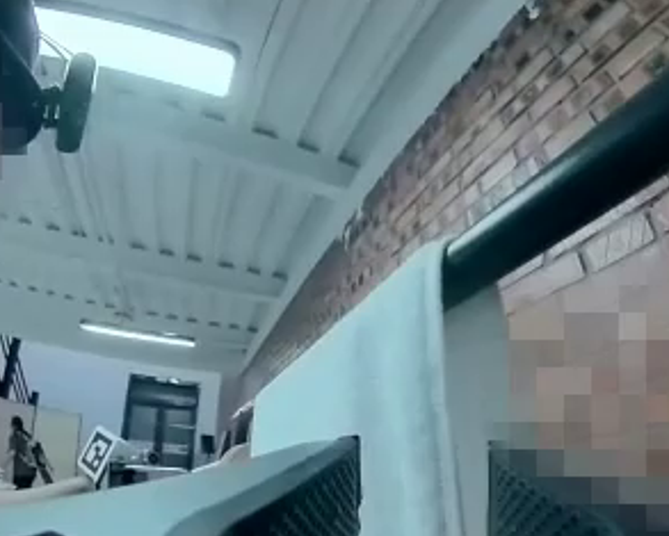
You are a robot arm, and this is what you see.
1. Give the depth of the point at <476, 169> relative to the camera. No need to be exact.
0.8 metres
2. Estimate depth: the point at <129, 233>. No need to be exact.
2.6 metres
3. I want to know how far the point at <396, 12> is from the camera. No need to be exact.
1.2 metres
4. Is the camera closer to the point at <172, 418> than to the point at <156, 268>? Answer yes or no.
no
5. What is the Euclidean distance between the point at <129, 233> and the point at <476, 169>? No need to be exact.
2.6 metres
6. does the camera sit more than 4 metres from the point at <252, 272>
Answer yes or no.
no
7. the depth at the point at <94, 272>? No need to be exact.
3.1 metres
